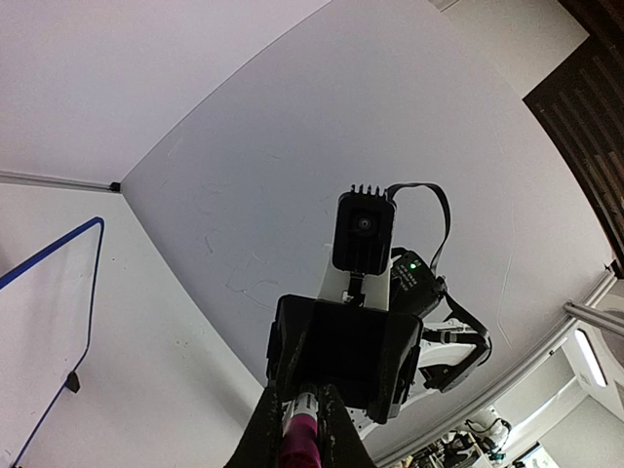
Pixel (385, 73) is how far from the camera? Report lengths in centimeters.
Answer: The camera is 74 centimeters from pixel (385, 73).
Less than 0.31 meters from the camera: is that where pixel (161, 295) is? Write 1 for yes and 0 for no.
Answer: 0
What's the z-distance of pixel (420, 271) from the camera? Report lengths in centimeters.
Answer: Looks like 28 centimeters.
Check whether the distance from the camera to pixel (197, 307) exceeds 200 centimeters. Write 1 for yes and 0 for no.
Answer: 0
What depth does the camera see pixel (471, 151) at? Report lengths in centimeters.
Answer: About 70 centimeters.
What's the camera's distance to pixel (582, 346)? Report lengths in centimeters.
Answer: 331 centimeters or so.
